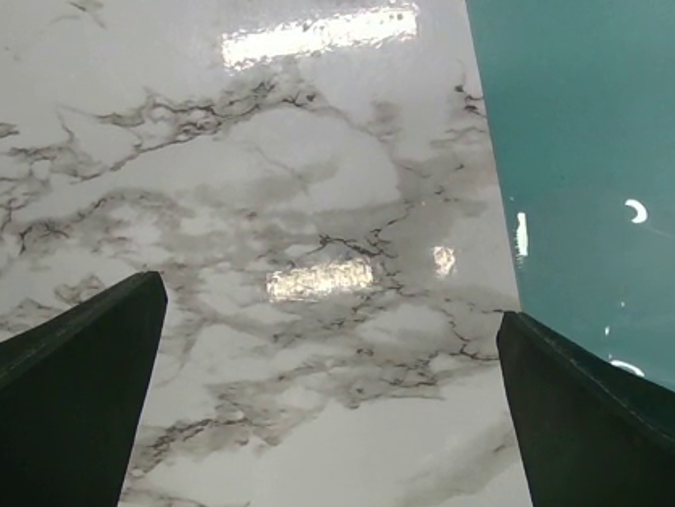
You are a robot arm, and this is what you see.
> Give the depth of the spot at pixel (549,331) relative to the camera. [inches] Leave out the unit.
4.6
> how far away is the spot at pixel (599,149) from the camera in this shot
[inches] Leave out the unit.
11.1
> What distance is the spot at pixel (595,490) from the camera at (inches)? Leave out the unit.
3.6
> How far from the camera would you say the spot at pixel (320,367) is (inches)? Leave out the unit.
12.5
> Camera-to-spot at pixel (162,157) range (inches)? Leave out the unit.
11.6
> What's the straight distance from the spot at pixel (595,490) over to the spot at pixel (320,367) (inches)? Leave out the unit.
9.2
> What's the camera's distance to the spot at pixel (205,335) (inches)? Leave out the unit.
12.5
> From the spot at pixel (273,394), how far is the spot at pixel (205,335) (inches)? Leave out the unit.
1.8
